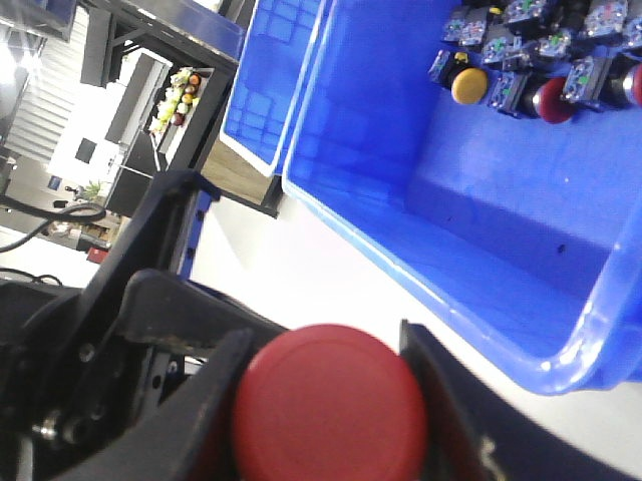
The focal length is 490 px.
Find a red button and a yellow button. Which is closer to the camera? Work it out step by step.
Red button: pixel (328, 405), depth ≈ 8.8 cm
Yellow button: pixel (471, 82), depth ≈ 51.8 cm
Compare the depths: 8.8 < 51.8
Closer to the camera: red button
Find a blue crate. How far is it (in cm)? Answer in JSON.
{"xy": [505, 219], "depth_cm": 45.9}
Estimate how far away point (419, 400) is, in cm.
9.1
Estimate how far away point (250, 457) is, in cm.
8.3
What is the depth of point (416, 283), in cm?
31.0
